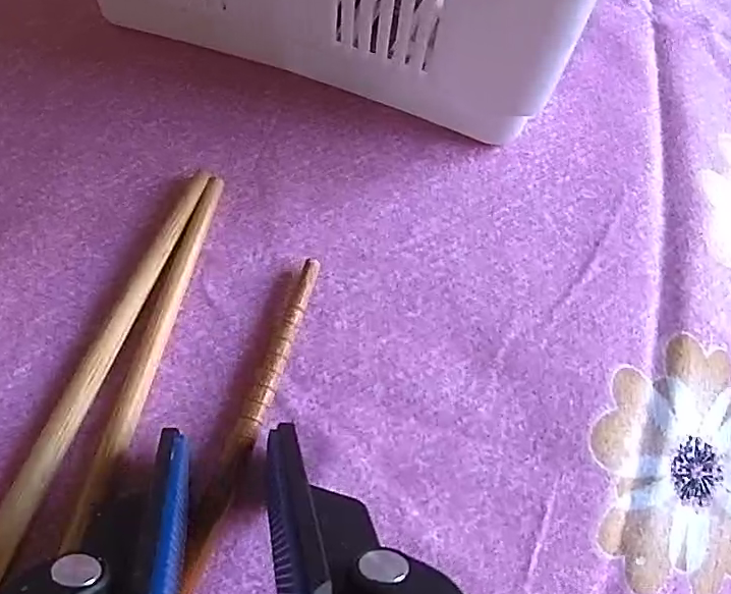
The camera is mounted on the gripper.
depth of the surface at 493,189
16.0 centimeters
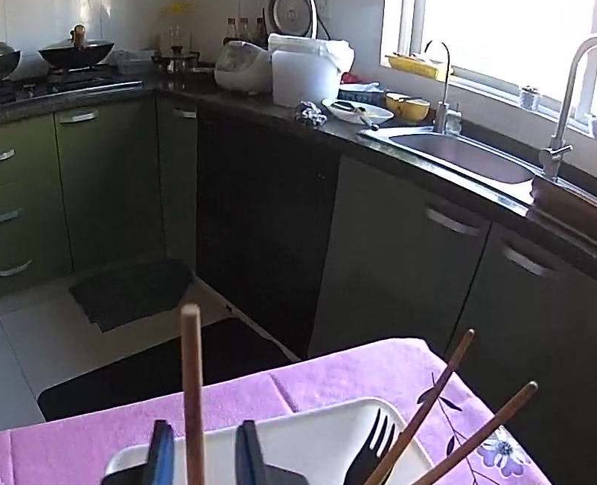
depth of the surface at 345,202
111.6 centimeters
